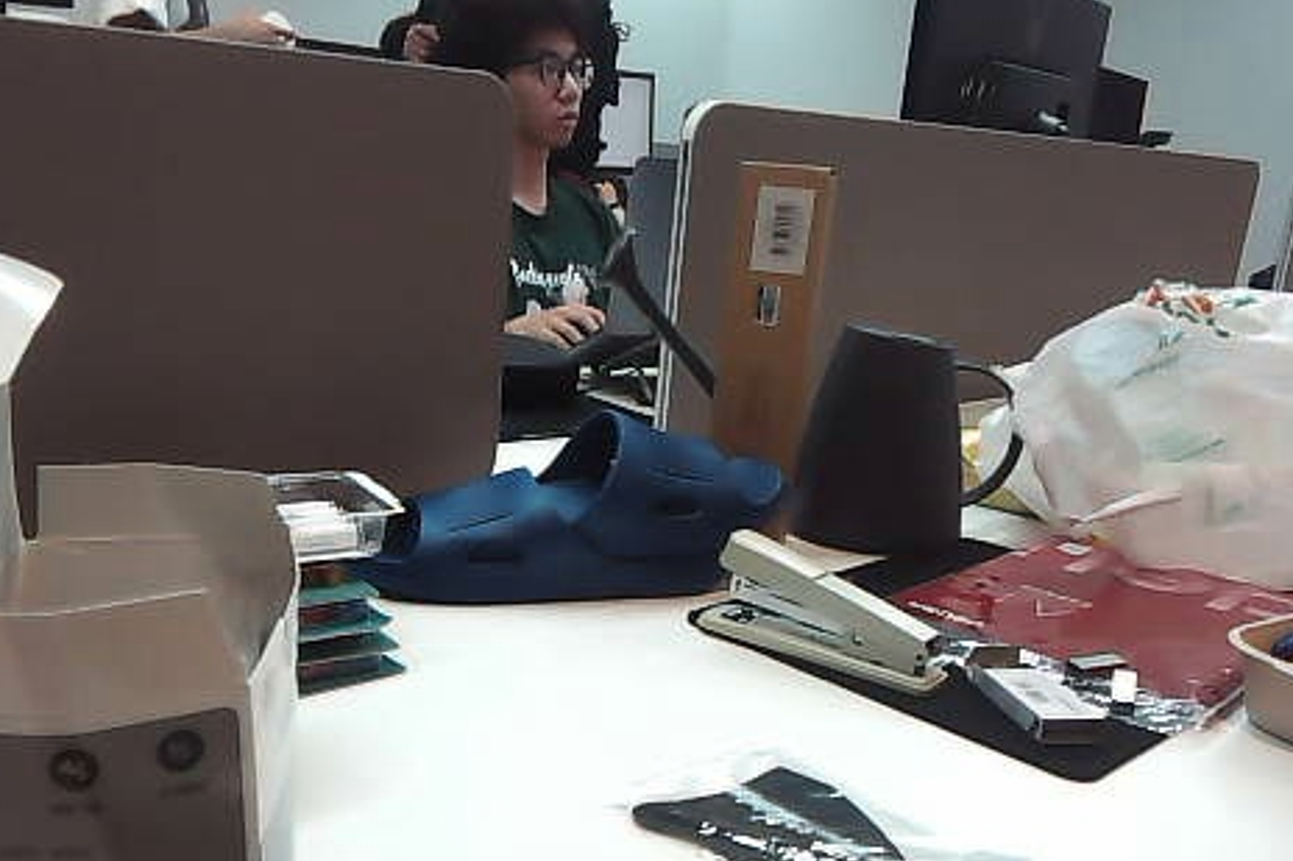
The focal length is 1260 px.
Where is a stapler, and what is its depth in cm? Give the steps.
Location: (790, 608)
Edges: (733, 582), (936, 650)
Apparent size = √((936 − 733)² + (650 − 582)²) = 214 px
Physical size ≈ 14.0 cm
Depth = focal length × physical size ÷ apparent size = 1260 × 14.0 ÷ 214 = 82.4 cm
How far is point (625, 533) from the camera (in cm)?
86.6
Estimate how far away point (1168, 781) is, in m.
0.67
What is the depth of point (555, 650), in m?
0.78
